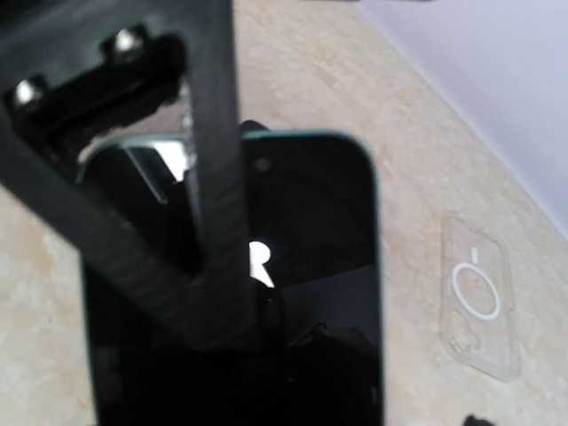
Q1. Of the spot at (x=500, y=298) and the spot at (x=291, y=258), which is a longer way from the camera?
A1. spot at (x=500, y=298)

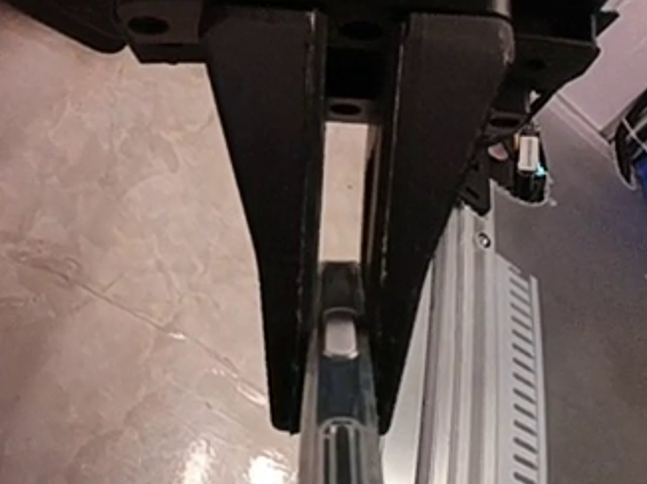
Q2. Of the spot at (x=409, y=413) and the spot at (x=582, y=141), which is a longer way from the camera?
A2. spot at (x=582, y=141)

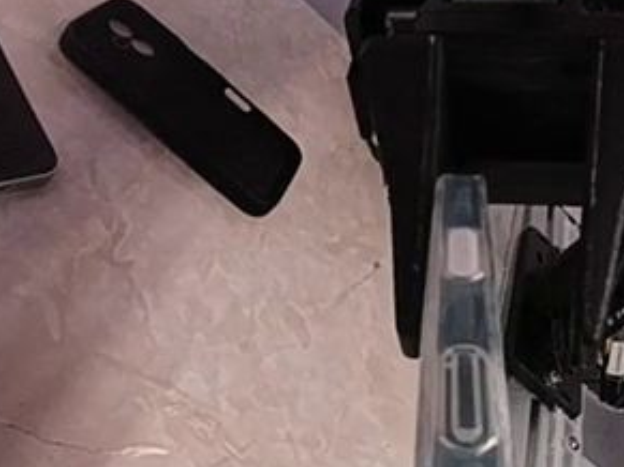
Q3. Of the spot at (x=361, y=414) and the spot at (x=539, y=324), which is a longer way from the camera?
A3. spot at (x=539, y=324)

